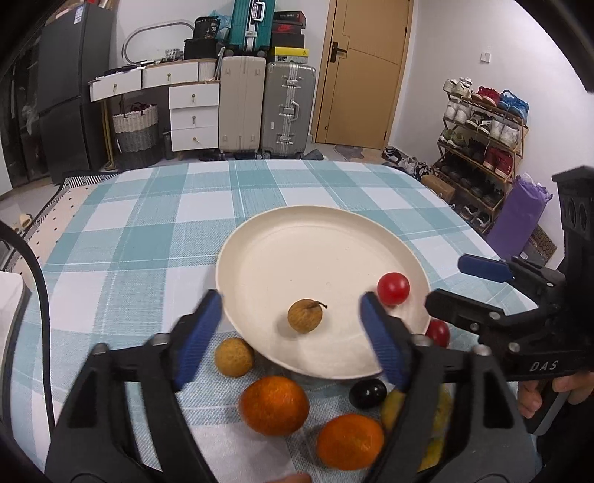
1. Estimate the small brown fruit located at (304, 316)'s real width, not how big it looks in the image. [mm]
28 mm
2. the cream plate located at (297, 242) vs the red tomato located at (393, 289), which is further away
The cream plate
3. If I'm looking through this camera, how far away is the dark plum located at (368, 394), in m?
0.128 m
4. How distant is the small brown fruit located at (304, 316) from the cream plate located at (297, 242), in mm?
118 mm
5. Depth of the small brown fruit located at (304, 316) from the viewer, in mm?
172 mm
